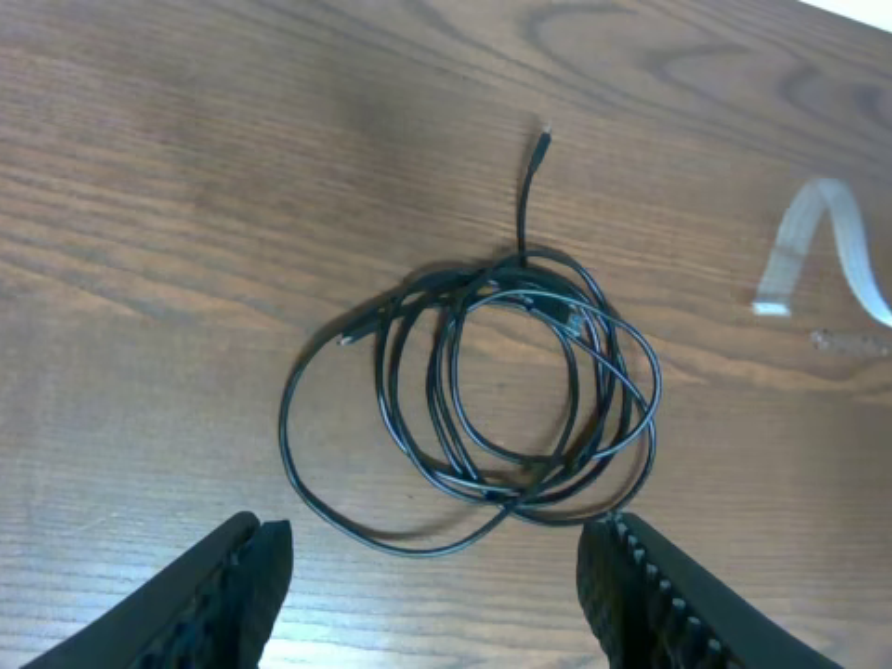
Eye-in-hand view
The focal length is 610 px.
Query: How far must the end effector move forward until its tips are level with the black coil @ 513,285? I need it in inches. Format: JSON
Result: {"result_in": 11.5}
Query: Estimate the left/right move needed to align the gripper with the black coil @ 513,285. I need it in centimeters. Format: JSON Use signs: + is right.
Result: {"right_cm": 4.9}
